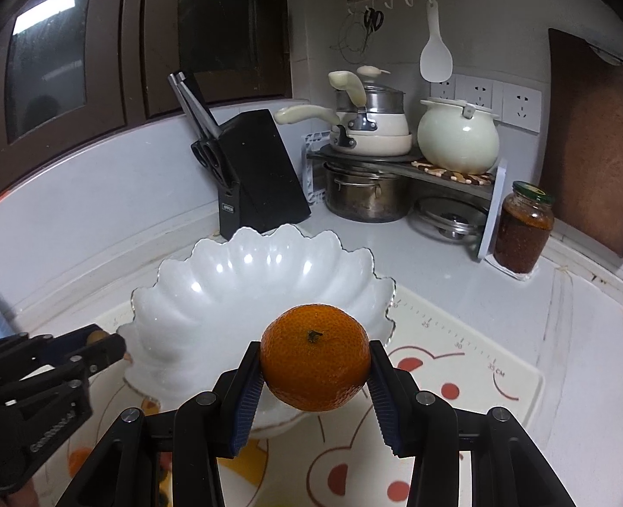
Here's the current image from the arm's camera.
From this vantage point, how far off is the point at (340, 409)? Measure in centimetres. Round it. Estimated at 21 centimetres.
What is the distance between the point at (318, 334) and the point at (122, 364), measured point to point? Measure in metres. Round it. Somewhere around 0.31 metres.
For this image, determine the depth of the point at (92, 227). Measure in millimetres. About 355 millimetres from the camera.
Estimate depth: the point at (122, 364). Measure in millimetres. 250 millimetres, roughly.
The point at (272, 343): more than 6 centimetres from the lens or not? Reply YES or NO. YES.
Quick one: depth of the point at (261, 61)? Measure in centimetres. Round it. Roughly 51 centimetres from the viewpoint.
